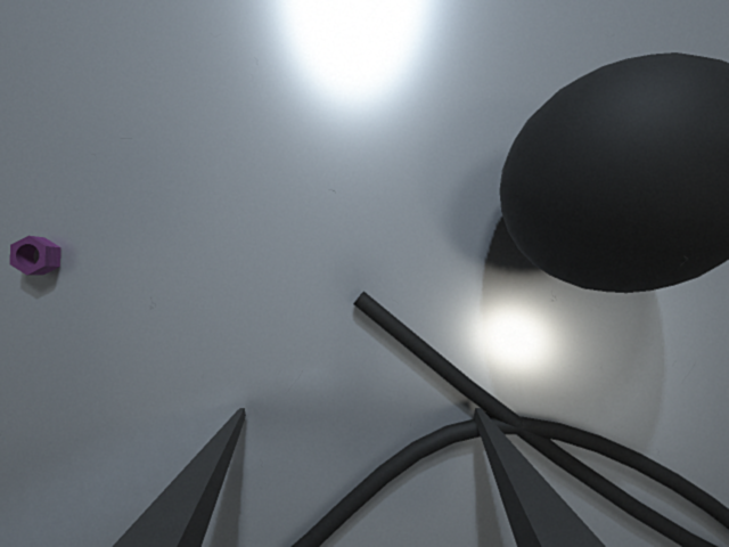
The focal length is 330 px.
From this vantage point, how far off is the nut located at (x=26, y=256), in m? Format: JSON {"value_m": 0.13}
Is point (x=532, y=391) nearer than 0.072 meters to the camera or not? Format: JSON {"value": false}
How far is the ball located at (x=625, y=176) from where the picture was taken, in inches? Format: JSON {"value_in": 3}
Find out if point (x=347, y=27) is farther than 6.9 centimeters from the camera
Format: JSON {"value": true}
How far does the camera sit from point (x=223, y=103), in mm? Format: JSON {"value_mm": 133}
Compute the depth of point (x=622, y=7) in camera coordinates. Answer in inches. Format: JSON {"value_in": 5}
